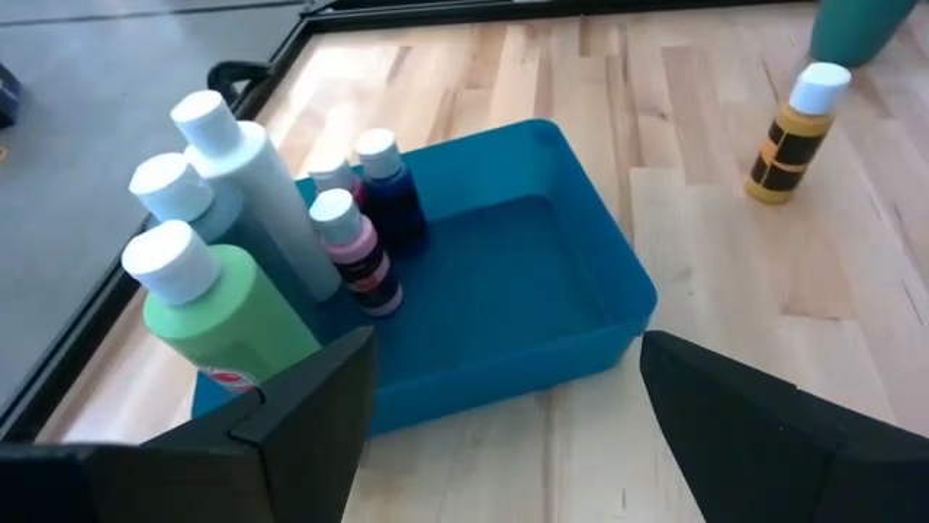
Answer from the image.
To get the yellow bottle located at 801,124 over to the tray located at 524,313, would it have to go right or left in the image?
Left
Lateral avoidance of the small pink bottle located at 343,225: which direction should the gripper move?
Right
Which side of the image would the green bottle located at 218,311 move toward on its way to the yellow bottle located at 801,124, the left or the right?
Right
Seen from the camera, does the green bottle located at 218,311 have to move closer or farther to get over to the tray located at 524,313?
Farther
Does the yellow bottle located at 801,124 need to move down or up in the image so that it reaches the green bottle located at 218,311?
Down
